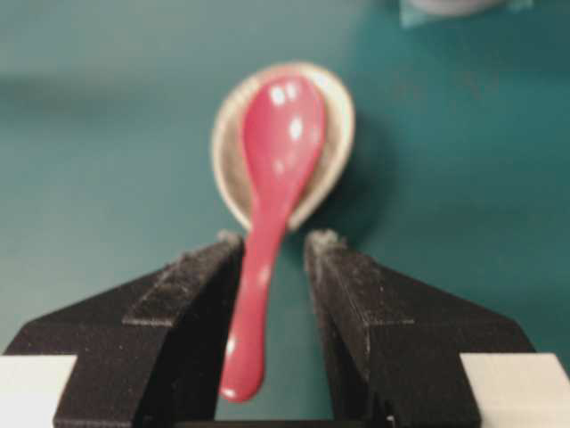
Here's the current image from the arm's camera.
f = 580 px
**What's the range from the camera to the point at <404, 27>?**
roughly 30.7 cm

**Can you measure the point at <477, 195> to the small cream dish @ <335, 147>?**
roughly 6.3 cm

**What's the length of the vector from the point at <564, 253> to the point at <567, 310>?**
roughly 2.3 cm

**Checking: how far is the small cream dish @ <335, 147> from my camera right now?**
roughly 24.9 cm

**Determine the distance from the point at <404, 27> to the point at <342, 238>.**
roughly 13.2 cm

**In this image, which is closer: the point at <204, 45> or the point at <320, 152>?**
the point at <320, 152>

